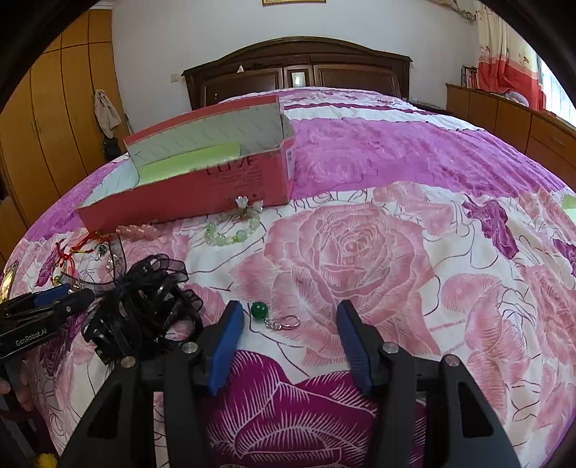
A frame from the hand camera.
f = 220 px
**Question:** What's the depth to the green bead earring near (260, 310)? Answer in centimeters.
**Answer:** That's 11.2 centimeters.

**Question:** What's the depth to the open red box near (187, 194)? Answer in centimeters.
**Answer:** That's 17.6 centimeters.

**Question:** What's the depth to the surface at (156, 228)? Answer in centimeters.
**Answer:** That's 19.3 centimeters.

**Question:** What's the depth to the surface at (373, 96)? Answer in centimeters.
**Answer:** That's 112.1 centimeters.

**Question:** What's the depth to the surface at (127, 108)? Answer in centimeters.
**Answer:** That's 152.7 centimeters.

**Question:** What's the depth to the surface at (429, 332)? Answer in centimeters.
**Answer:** That's 8.6 centimeters.

